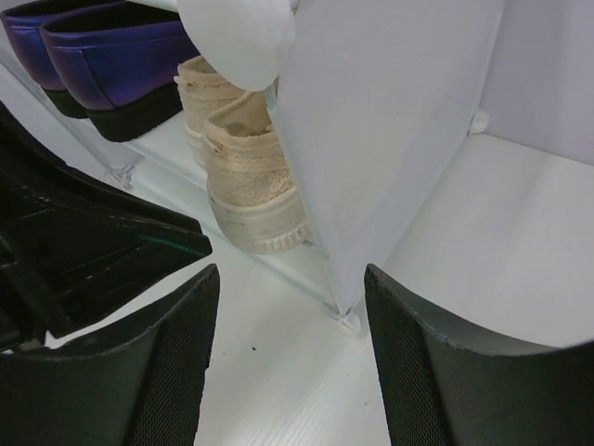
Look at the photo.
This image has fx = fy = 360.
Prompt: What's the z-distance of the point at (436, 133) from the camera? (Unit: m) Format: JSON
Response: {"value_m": 0.338}

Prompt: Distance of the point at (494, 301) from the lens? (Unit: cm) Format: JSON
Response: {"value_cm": 35.7}

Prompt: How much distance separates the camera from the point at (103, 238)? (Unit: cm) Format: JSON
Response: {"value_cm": 17.2}

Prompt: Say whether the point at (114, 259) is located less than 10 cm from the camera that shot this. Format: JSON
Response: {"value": false}

